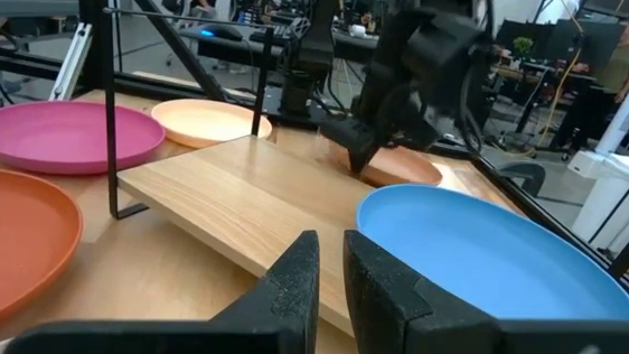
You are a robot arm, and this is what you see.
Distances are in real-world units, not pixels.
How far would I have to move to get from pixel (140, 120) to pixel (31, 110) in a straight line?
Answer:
~0.131 m
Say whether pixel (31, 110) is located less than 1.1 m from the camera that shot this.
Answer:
Yes
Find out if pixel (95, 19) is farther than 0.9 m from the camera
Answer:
No
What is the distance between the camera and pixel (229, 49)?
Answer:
~1.092 m
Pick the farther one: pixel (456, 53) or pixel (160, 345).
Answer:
Pixel (456, 53)
